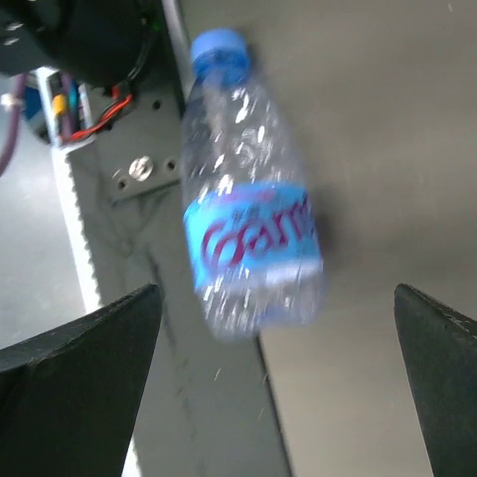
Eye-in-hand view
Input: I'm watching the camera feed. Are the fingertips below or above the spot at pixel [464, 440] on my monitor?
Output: In the shot, the fingertips are above the spot at pixel [464, 440].
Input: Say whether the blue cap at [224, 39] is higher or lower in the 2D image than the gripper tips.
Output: The blue cap at [224, 39] is higher in the 2D image.
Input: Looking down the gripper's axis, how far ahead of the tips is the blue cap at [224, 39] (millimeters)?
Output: I'd say 143mm.
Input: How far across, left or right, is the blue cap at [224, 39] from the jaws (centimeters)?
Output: Estimate: 3.1cm left.
